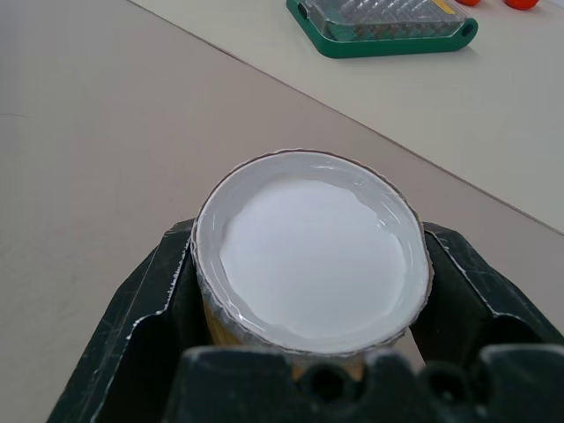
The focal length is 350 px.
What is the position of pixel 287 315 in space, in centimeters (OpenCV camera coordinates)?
(0.2, 1.9, 6.4)

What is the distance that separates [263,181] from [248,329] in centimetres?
3.4

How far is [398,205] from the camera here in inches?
3.01

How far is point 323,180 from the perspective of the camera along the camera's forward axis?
83 mm

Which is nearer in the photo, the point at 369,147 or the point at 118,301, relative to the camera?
the point at 118,301

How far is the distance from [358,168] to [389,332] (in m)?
0.036

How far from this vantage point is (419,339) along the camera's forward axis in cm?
7.9

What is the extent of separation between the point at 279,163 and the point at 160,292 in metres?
0.039

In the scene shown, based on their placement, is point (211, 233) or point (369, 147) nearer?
point (211, 233)

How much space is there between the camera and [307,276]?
0.228ft

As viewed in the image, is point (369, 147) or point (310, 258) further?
point (369, 147)

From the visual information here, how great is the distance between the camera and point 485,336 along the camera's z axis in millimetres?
60

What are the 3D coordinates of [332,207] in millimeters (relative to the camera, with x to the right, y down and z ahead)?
(12, -1, 80)

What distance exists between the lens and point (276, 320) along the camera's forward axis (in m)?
0.063

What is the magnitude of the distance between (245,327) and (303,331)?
10 mm

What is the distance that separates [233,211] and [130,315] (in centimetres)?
2.9

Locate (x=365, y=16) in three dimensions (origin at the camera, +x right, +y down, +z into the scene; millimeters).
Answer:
(80, -179, 320)

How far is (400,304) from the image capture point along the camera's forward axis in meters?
0.066

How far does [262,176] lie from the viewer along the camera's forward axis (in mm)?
81

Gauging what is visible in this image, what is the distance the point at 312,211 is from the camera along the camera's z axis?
3.09 inches
